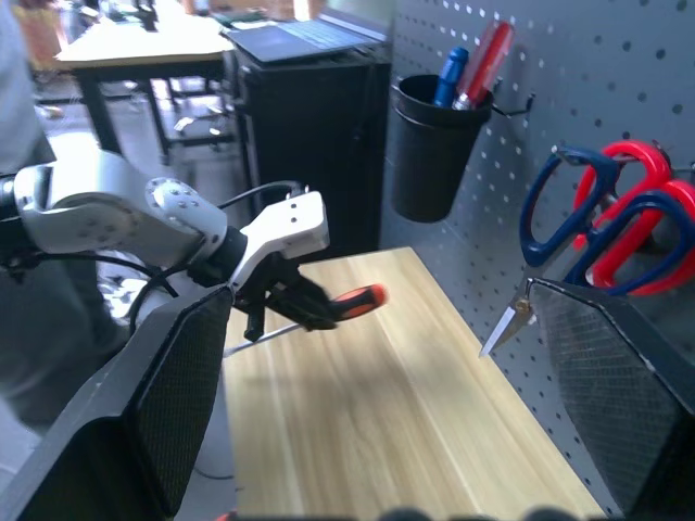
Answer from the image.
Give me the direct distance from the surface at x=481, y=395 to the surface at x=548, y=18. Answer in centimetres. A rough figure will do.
34 centimetres
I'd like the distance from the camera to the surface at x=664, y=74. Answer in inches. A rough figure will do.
9 inches
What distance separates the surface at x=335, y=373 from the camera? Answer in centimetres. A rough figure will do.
46 centimetres
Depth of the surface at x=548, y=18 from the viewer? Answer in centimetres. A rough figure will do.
31 centimetres
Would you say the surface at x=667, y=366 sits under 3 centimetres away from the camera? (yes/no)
no
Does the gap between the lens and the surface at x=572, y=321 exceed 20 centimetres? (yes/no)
no
